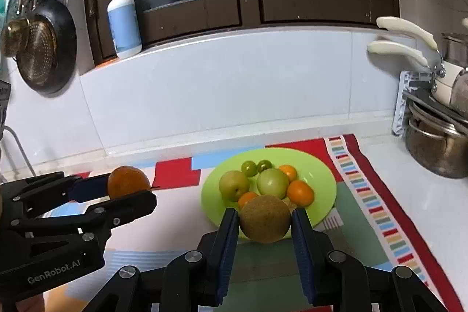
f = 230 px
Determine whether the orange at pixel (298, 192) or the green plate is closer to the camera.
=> the orange
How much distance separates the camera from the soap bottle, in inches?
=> 12.2 inches
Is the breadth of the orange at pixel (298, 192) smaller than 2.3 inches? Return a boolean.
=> true
